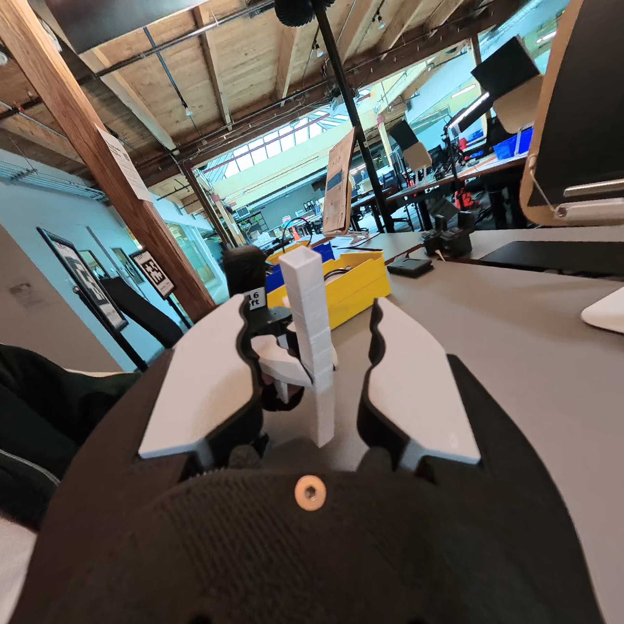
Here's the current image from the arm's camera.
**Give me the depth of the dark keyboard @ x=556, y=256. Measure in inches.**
18.1

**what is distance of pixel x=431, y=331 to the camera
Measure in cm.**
42.5

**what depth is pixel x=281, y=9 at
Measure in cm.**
132.2

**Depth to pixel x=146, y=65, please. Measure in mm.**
3348

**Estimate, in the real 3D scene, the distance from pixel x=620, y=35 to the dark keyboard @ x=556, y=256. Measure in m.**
0.325

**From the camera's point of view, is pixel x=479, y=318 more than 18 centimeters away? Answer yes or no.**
Yes.

